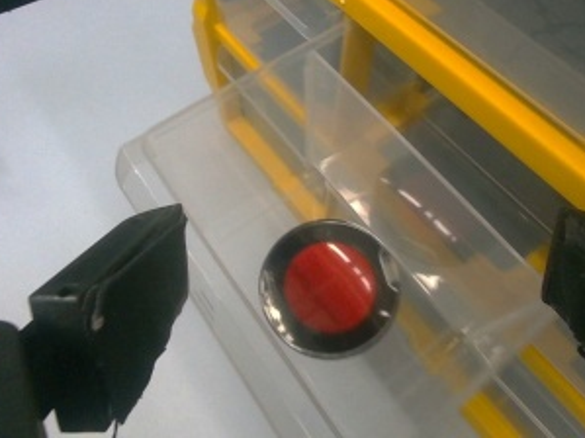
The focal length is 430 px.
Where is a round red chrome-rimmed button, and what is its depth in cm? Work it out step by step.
Position in the image: (327, 286)
Endpoints: (280, 240), (375, 335)
Size in the image = √((375 - 280)² + (335 - 240)²) = 134 px
Actual size ≈ 5.9 cm
Depth = focal length × actual size / size in the image = 430 × 5.9 / 134 = 18.9 cm
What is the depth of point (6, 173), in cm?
35.3
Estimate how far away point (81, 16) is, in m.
0.447
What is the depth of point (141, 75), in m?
0.411
